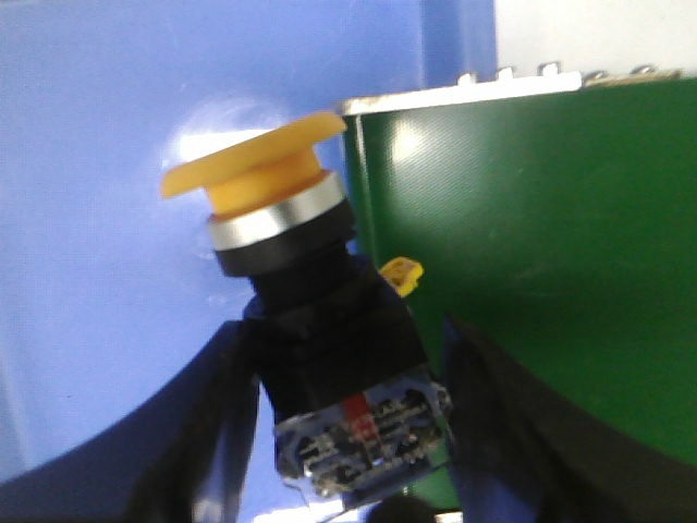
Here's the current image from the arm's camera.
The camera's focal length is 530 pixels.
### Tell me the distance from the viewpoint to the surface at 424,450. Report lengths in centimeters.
The surface at 424,450 sits about 11.2 cm away.

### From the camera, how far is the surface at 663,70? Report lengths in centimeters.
Depth: 22.7 cm.

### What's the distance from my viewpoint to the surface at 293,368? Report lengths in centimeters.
10.9 cm or so.

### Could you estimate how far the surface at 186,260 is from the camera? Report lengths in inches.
Around 9.9 in.

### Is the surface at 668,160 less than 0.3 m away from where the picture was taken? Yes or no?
Yes

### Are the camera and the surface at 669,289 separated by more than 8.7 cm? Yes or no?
Yes

